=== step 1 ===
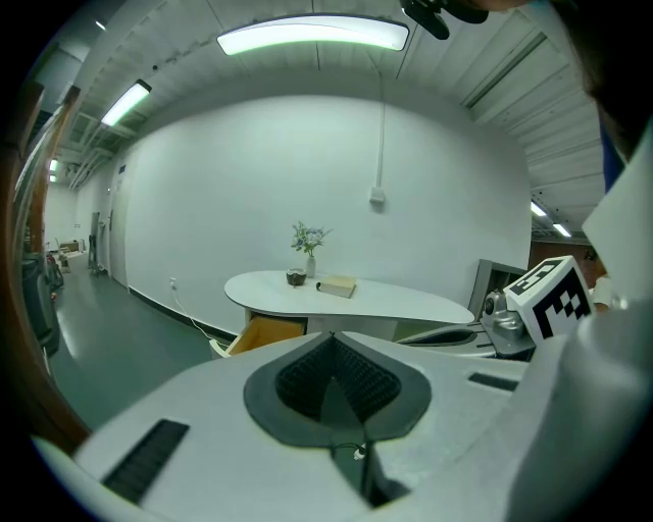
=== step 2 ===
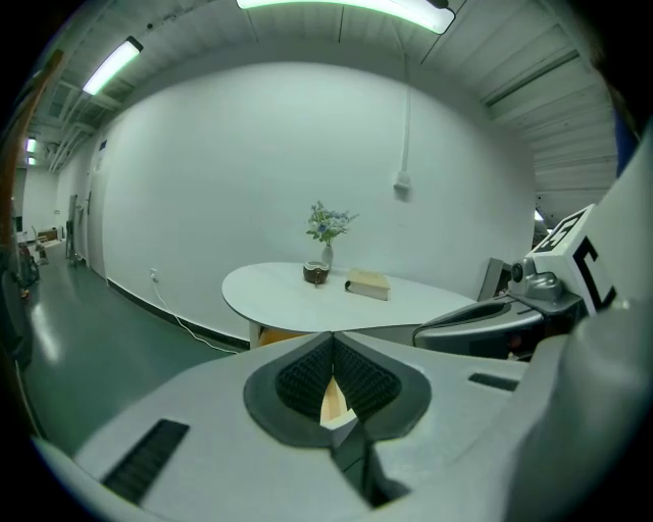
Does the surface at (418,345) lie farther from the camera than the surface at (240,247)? No.
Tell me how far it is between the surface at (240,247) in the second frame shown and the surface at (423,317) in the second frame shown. About 97.6 cm.
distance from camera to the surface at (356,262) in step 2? About 90.3 cm.
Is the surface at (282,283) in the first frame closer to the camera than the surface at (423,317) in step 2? No.
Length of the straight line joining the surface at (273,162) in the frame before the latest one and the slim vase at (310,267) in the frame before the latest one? About 82.1 cm.
